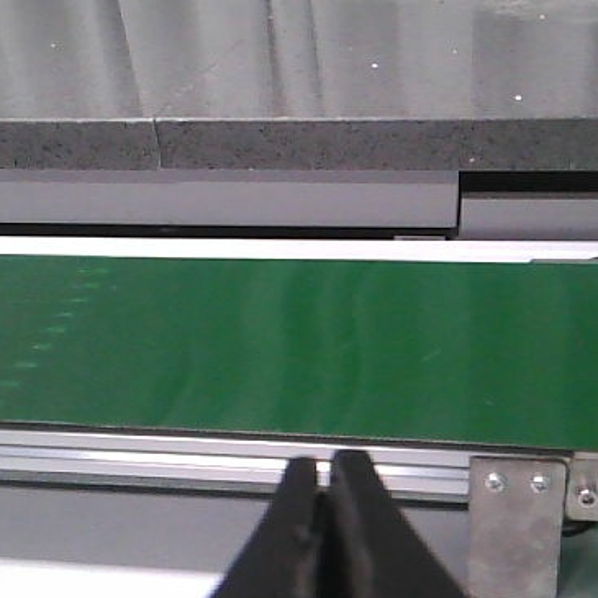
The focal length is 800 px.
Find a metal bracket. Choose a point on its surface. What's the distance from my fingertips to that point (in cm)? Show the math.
Where the fingertips would meet: at (341, 517), depth: about 11.7 cm
Metal bracket: at (516, 493), depth: about 29.4 cm
Forward = object depth - fingertip depth = 29.4 - 11.7 = 17.7 cm
Right of the fingertips: about 6.8 cm
Down from the fingertips: about 4.0 cm
Total distance = sqrt(forward^2 + right^2 + down^2) = sqrt(17.7^2 + 6.8^2 + 4.0^2) = 19.4 cm
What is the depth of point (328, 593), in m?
0.090
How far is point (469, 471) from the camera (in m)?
0.294
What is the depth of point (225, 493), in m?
0.363
